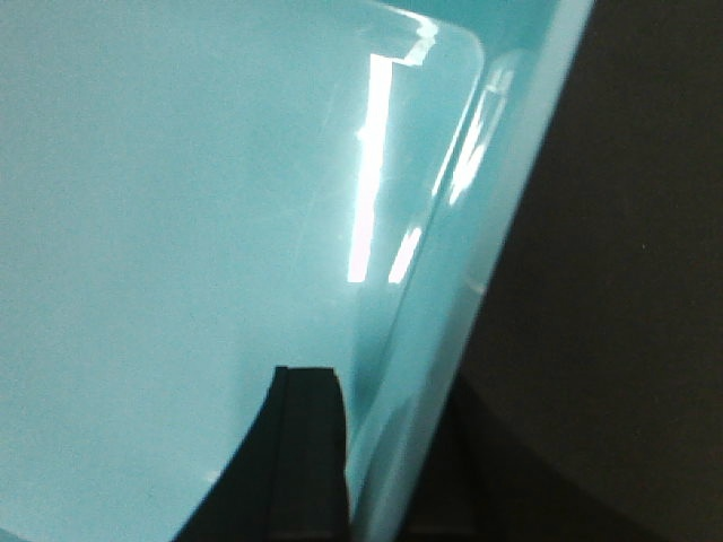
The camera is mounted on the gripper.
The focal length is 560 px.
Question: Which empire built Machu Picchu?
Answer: The Inca Empire

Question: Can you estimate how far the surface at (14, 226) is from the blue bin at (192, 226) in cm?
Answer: 5.7

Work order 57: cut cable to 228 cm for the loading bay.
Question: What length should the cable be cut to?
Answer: The cable should be cut to 228 cm.

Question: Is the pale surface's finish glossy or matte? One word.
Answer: Glossy

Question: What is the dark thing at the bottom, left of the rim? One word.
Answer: Gripper

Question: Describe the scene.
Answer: A smooth, shiny light-blue surface with a raised rim, like a plastic bin or tray, fills most of the view and shows bright white reflections. A dark surface lies to the right. Dark gripper parts reach in at the bottom, close to the rim.

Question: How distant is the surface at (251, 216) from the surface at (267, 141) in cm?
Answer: 2.3

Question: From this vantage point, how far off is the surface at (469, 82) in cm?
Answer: 16.1

